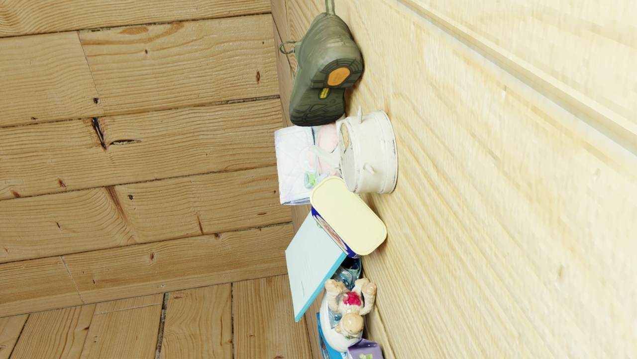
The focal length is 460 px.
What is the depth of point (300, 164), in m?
0.905
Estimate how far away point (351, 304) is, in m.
0.714
